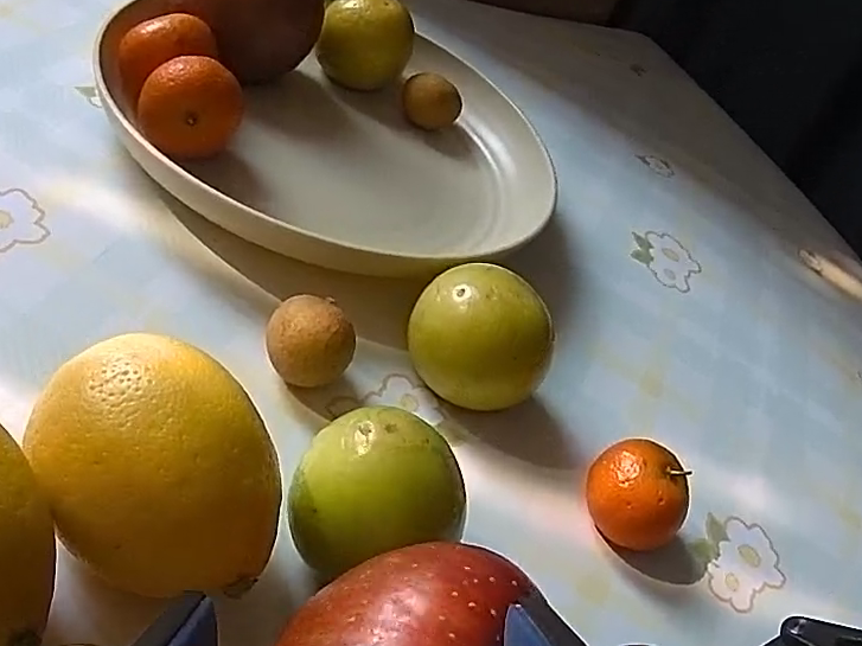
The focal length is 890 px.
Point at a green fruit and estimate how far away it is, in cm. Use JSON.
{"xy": [375, 491], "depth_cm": 20.7}
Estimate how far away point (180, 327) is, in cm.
26.9
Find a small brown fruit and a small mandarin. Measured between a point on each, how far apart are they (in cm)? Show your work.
Small brown fruit: at (307, 340), depth: about 25.5 cm
Small mandarin: at (634, 494), depth: about 26.2 cm
Difference in the image plane: about 10.9 cm
Depth difference = 26.2 - 25.5 = 0.7 cm
Total distance = sqrt(difference in the image plane^2 + depth difference^2) = sqrt(10.9^2 + 0.7^2) = 10.9 cm
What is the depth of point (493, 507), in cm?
26.9
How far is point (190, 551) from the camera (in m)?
0.184
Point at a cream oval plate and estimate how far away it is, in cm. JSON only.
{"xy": [491, 205], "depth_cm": 36.7}
